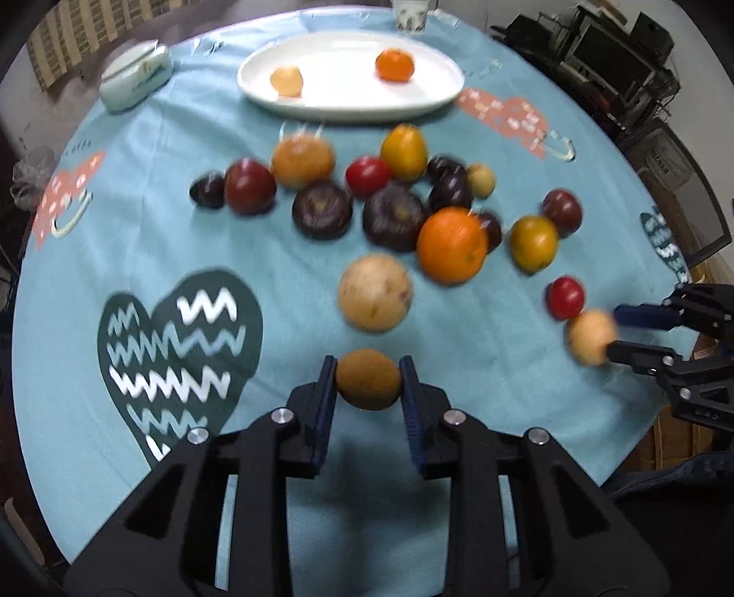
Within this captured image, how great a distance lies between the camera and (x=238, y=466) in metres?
0.064

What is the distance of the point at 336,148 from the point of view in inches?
8.32

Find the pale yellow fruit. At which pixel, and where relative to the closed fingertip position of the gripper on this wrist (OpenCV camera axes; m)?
(591, 336), offset (0.151, -0.004, 0.013)

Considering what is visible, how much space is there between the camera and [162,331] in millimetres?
142

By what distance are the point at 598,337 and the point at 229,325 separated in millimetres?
239

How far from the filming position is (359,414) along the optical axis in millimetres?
141

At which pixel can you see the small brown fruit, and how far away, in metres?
[367, 385], 0.102 metres

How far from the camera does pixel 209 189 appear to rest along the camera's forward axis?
0.556 feet

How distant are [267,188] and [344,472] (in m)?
0.178

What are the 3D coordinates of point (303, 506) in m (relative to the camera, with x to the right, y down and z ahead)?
(-0.034, 0.116, 0.117)

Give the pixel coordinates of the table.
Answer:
(69, 276)

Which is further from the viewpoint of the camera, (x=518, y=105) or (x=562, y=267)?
(x=518, y=105)

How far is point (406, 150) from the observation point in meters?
0.179

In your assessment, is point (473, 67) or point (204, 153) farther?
point (473, 67)

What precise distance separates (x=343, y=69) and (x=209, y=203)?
0.243m

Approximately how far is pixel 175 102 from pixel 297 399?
0.376 m

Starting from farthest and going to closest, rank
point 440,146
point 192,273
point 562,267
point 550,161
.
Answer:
point 550,161, point 440,146, point 562,267, point 192,273

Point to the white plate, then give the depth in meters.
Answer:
(351, 99), 0.238 meters

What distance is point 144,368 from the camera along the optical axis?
0.439 ft

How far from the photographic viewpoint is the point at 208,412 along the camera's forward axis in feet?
0.426

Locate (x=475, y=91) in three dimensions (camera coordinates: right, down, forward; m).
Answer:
(0.143, -0.262, 0.281)
